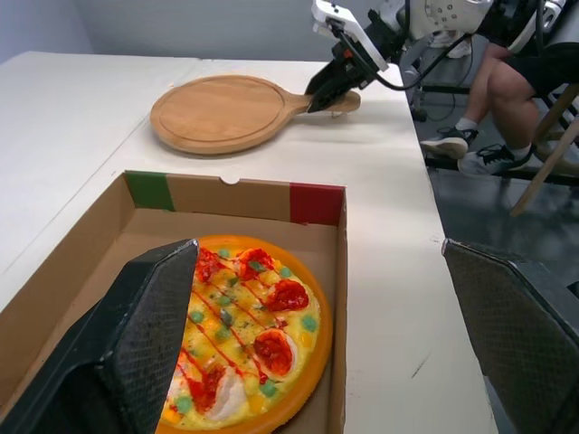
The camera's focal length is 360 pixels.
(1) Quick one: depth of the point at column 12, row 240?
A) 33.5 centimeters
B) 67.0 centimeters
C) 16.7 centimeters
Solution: A) 33.5 centimeters
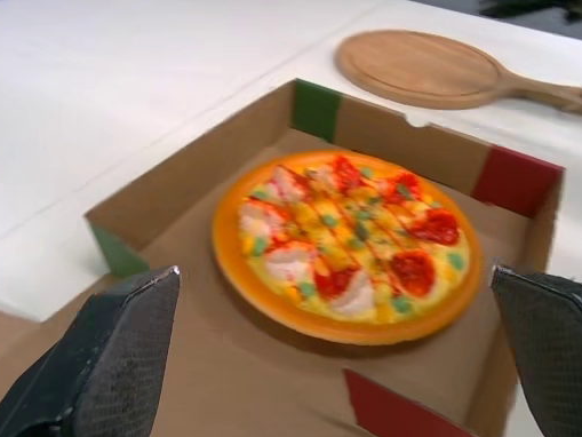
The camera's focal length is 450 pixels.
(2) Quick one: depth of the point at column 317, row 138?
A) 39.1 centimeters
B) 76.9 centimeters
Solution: A) 39.1 centimeters
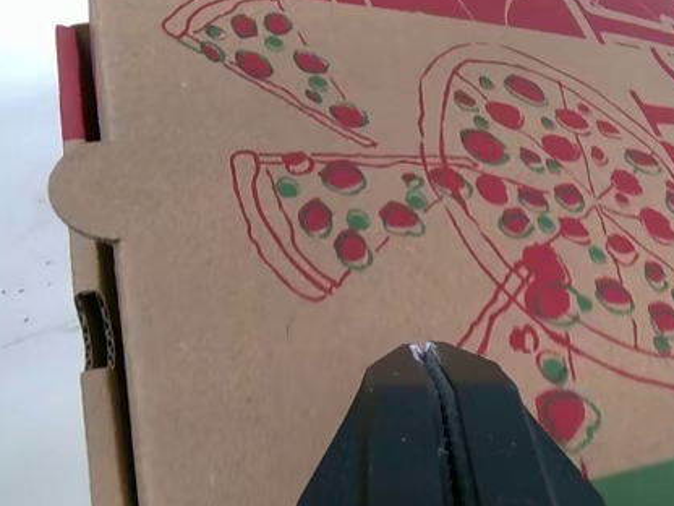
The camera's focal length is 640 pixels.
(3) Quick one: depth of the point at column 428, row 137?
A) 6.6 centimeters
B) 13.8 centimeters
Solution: B) 13.8 centimeters
